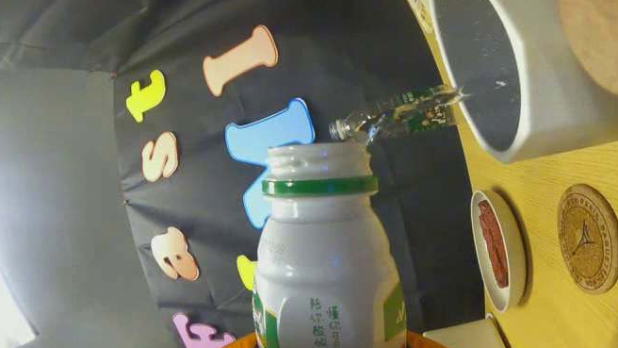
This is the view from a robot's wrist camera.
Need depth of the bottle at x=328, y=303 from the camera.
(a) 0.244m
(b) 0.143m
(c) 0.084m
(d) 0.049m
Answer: (c) 0.084m
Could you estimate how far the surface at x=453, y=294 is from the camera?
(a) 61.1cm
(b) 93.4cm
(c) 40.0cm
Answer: (a) 61.1cm
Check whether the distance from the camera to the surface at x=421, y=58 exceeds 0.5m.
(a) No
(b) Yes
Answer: (b) Yes
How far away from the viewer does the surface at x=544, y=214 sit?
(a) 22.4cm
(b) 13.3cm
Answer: (a) 22.4cm
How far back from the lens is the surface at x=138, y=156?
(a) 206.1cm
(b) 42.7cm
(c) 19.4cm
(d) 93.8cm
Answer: (d) 93.8cm
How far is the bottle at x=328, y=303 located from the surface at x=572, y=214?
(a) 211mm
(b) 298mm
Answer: (a) 211mm
